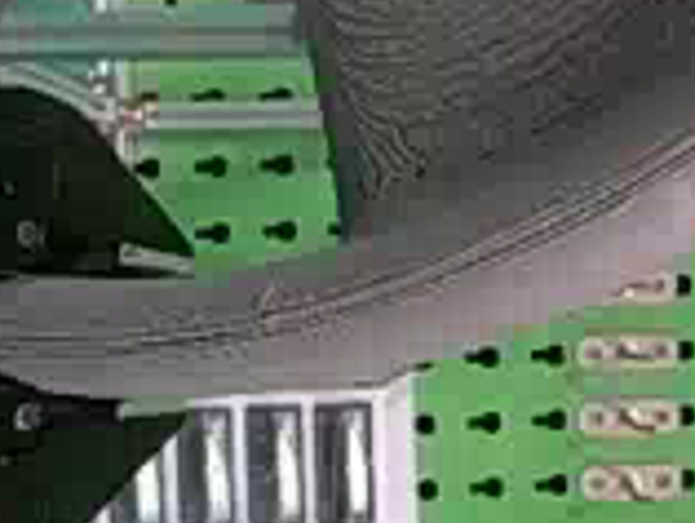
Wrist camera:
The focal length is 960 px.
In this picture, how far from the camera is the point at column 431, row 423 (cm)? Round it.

73 cm

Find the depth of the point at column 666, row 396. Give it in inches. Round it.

27 in

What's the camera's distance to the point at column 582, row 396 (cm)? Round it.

70 cm

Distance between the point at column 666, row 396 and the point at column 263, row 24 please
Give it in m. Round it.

0.40 m

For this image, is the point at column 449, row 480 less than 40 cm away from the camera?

nope

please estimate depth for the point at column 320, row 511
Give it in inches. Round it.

23 in

